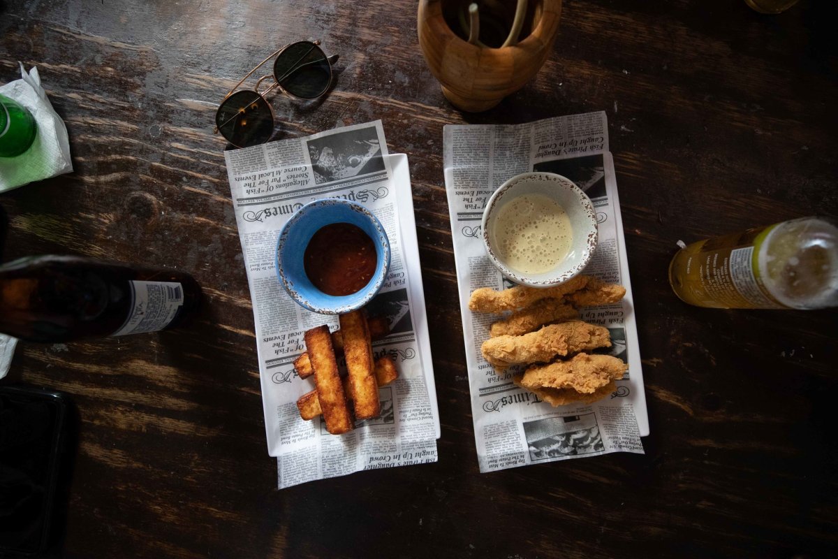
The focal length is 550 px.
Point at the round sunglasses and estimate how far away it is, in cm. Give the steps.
Position in the image: (288, 77)
Edge pixels: (221, 135), (322, 52)
Apparent size = sqrt((322 - 221)**2 + (135 - 52)**2) = 131 px
Actual size ~ 13.3 cm
Distance = focal length * actual size / apparent size = 550 * 13.3 / 131 = 55.8 cm
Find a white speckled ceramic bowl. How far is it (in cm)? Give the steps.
Position in the image: (570, 206)
Edge pixels: (505, 182), (584, 267)
Apparent size = sqrt((584 - 505)**2 + (267 - 182)**2) = 116 px
Actual size ~ 10.7 cm
Distance = focal length * actual size / apparent size = 550 * 10.7 / 116 = 50.7 cm
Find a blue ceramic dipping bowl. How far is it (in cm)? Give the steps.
Position in the image: (301, 240)
Edge pixels: (309, 309), (346, 200)
Apparent size = sqrt((346 - 309)**2 + (309 - 200)**2) = 115 px
Actual size ~ 10.6 cm
Distance = focal length * actual size / apparent size = 550 * 10.6 / 115 = 50.7 cm
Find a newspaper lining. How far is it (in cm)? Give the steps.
Position in the image: (288, 322)
Edge pixels: (310, 135), (357, 470)
Apparent size = sqrt((357 - 310)**2 + (470 - 135)**2) = 338 px
Actual size ~ 34.1 cm
Distance = focal length * actual size / apparent size = 550 * 34.1 / 338 = 55.5 cm
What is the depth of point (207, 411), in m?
0.56
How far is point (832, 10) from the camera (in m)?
0.55
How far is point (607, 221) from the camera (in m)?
0.55
